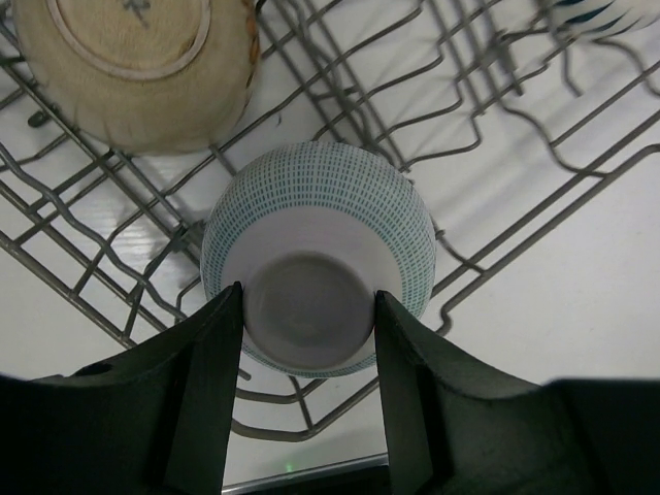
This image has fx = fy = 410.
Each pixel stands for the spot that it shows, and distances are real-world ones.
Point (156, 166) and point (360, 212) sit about 16.0 centimetres from each other.
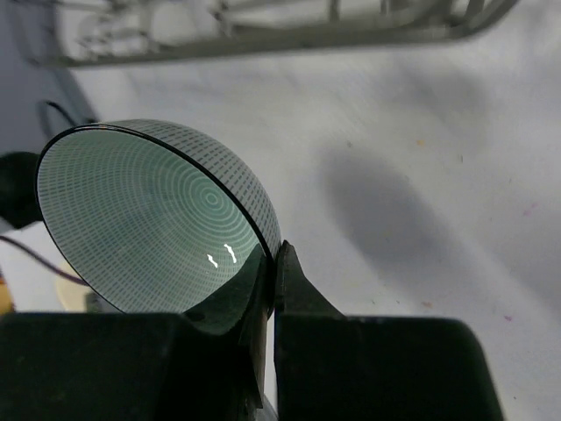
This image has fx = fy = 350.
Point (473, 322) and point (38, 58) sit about 75.2 centimetres from each other.
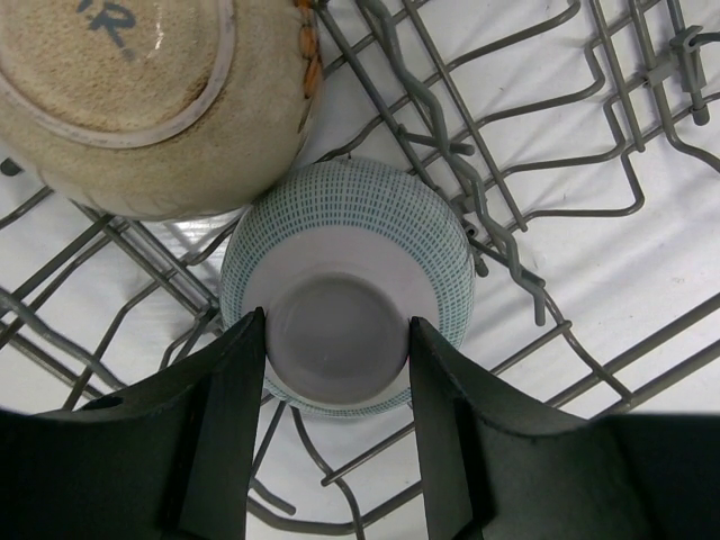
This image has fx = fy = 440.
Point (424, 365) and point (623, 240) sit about 20.0 centimetres from each other.
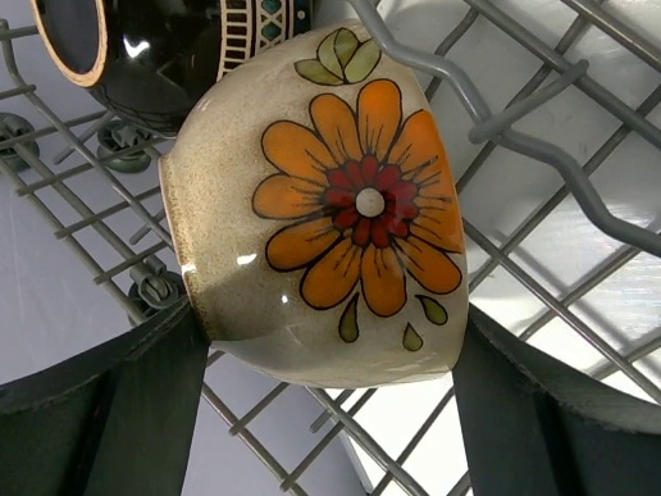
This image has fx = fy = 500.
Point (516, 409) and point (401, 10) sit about 14.3 centimetres from each other.
